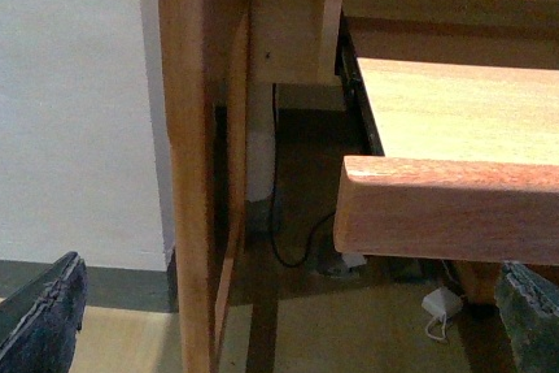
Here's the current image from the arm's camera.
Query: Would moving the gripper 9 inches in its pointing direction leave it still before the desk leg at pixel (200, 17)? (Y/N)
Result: Y
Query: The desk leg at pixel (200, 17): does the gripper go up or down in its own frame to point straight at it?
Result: down
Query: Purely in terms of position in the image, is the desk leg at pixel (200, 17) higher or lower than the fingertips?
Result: higher
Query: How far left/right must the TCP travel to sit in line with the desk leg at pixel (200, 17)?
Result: 1.7 inches to the left
